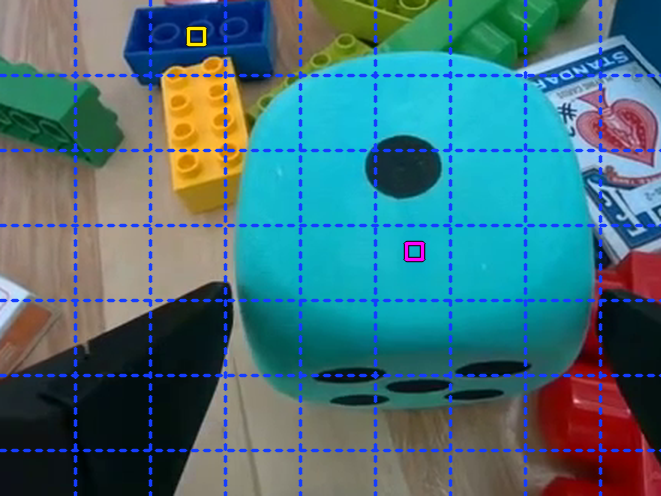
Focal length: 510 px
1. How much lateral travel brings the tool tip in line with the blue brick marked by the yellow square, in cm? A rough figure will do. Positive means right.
-9
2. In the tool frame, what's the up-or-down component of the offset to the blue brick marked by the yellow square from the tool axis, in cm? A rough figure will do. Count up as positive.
5
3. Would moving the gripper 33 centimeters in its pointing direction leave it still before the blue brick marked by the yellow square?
no
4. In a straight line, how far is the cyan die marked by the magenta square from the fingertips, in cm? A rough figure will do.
2
